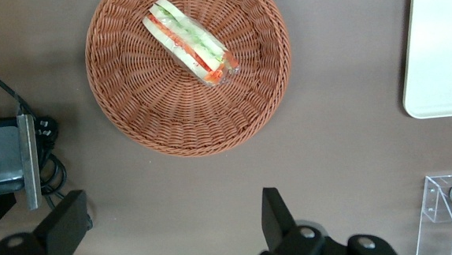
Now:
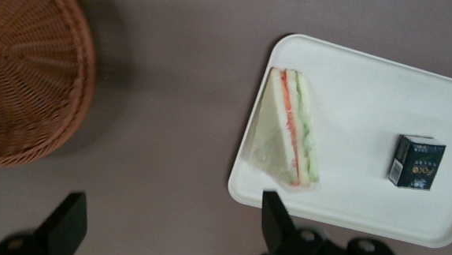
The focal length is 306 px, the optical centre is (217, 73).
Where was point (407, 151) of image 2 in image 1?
out of view
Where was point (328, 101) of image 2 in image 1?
out of view
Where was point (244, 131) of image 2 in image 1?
[404, 55]
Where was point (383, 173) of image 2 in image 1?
out of view
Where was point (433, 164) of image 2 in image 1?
out of view
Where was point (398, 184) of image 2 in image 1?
out of view
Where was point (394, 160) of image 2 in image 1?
out of view
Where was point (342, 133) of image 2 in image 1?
out of view
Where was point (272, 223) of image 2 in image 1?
on the gripper
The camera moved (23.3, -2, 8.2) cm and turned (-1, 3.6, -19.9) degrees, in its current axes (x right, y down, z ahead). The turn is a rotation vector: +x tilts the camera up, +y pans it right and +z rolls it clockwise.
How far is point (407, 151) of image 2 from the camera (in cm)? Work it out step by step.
Match in image 1: out of view, so can't triangulate
Depth ≈ 41.6 cm
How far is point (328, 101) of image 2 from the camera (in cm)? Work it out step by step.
Match in image 1: out of view, so can't triangulate
Depth ≈ 42.6 cm
